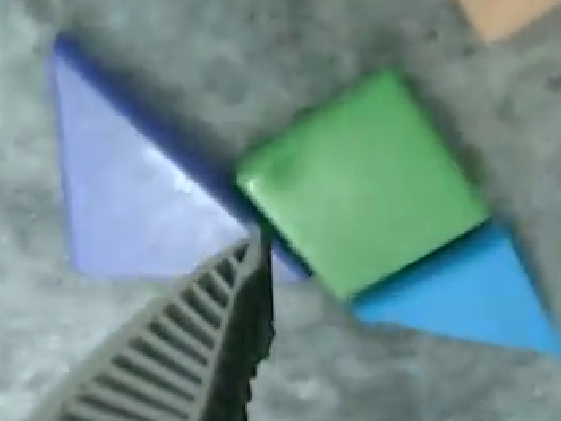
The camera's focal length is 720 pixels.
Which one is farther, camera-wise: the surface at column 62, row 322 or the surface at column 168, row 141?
The surface at column 62, row 322.

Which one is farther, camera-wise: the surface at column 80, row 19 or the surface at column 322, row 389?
The surface at column 322, row 389.

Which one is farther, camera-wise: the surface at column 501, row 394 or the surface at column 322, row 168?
The surface at column 501, row 394.

